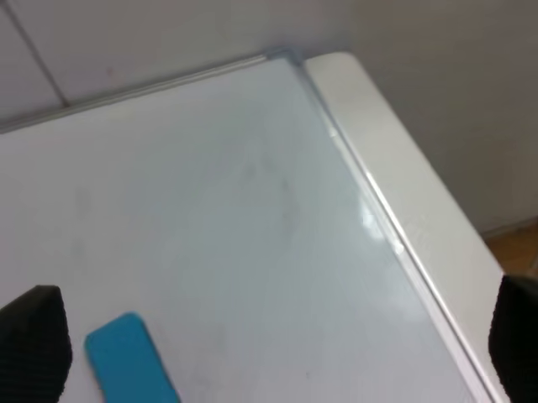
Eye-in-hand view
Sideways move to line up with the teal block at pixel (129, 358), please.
11.0cm left.
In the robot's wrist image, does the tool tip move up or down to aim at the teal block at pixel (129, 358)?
Down.
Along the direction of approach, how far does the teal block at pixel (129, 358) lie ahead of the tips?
Roughly 24.5cm.
